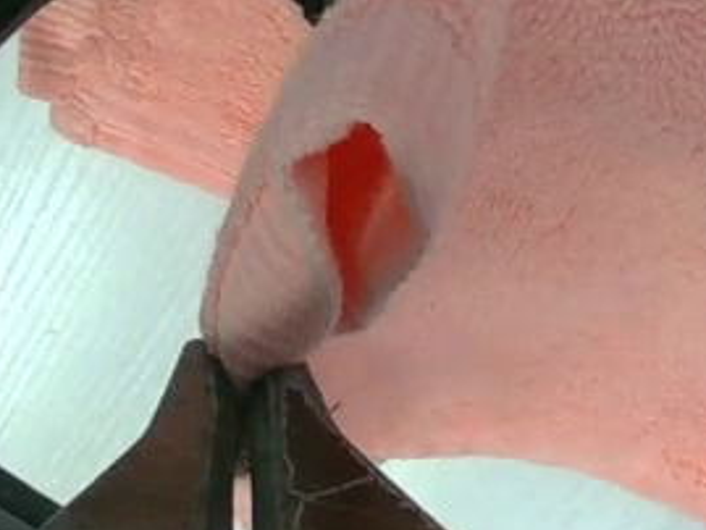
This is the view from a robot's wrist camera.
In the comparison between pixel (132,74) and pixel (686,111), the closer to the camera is pixel (686,111).
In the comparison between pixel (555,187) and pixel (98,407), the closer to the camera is pixel (555,187).
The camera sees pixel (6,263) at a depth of 11.2 inches.
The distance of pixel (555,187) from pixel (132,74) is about 3.8 inches.
